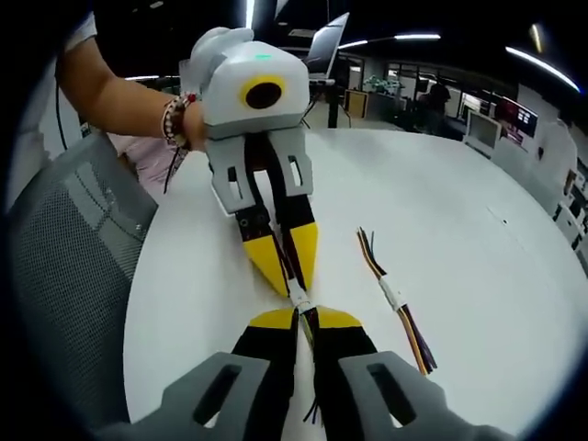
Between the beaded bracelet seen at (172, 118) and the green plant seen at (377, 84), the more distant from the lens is the green plant.
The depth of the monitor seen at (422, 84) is 2.97 m.
